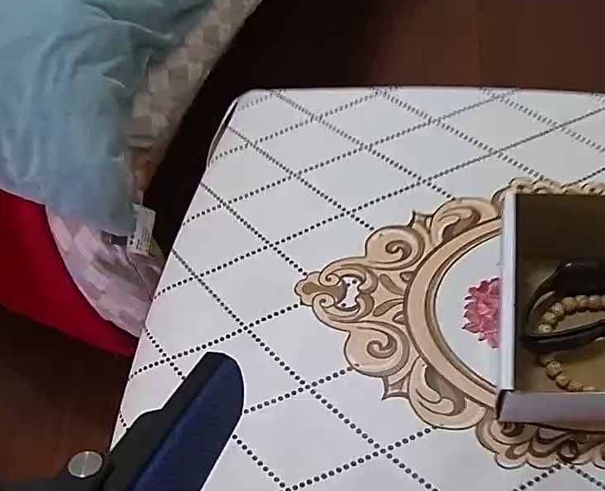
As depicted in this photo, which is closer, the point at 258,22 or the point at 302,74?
the point at 302,74

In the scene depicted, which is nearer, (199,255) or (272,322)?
(272,322)

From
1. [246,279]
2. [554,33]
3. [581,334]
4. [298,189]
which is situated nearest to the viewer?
[581,334]

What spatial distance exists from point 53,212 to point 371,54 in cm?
93.6

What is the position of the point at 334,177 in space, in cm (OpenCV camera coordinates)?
(2.5, -5.4, 40.6)

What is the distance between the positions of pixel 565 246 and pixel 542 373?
0.281ft

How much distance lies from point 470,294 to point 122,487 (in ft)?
0.93

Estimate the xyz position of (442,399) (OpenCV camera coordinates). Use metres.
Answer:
(0.080, 0.094, 0.288)

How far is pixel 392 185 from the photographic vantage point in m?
0.39

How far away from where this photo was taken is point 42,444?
2.725 ft

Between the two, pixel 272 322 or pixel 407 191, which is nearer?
pixel 272 322

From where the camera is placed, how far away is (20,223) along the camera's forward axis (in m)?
0.51

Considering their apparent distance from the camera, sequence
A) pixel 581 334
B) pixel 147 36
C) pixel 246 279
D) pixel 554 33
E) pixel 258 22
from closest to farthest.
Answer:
pixel 581 334 → pixel 246 279 → pixel 147 36 → pixel 554 33 → pixel 258 22

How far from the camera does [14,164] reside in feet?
1.36

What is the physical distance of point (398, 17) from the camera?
1.27 m

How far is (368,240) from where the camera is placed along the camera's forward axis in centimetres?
36.5

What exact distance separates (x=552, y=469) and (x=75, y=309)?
1.817 feet

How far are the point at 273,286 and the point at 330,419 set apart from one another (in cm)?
10.5

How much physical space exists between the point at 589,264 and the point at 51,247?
0.52 m

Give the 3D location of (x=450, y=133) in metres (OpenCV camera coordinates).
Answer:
(0.120, -0.093, 0.401)

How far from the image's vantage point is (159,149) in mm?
591

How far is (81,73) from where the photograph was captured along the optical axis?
42.3cm

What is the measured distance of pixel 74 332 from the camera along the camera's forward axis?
2.186 feet
